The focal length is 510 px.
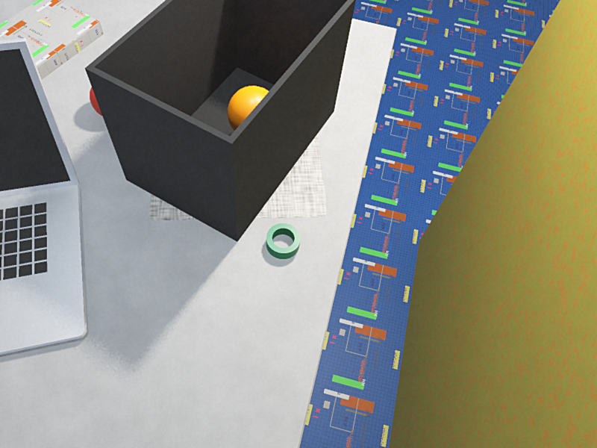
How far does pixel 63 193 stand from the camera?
0.74 metres

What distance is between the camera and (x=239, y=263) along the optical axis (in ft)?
2.34

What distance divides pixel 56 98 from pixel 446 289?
2.849 feet

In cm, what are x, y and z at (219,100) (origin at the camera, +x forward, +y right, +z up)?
(86.2, -13.4, 20.9)

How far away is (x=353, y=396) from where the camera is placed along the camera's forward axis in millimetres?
1374

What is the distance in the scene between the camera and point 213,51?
31.70 inches

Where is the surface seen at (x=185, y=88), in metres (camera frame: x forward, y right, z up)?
(0.783, -0.174, 0.208)

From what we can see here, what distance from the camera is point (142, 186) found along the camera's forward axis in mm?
755

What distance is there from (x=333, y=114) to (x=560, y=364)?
511 mm

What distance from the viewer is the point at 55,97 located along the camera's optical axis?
842 mm

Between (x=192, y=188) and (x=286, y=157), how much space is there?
0.15 m

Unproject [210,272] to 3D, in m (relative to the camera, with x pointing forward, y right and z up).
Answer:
(0.705, -0.122, -0.067)

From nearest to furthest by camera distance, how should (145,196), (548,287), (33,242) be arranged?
(548,287)
(33,242)
(145,196)

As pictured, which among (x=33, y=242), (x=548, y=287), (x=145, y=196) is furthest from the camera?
(x=145, y=196)

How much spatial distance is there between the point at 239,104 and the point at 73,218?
0.28m

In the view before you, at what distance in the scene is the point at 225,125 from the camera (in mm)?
836

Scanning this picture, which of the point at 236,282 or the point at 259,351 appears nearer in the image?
the point at 259,351

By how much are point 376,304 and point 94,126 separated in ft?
3.21

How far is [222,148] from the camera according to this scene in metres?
0.56

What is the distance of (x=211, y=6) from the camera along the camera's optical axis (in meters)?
0.74

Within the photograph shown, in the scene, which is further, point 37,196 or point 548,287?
point 37,196

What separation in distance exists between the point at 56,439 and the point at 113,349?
11.5 cm
